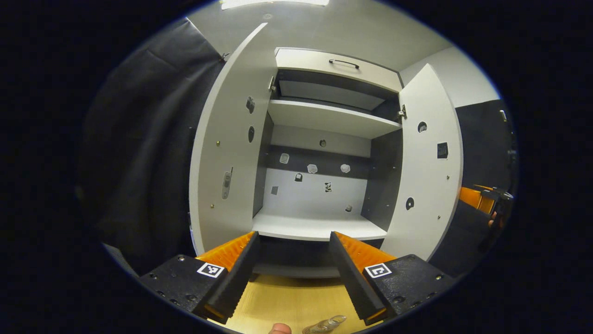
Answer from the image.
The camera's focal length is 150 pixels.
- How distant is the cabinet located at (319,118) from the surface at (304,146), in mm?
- Approx. 177 millimeters.
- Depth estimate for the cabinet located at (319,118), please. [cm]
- Approx. 50.9 centimeters.
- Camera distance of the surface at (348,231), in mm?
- Approx. 437 millimeters.
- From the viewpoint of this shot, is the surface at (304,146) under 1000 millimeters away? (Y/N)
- Y.
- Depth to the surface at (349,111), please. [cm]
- Approx. 41.8 centimeters.
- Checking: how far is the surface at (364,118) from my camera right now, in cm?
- Approx. 42.5 centimeters.
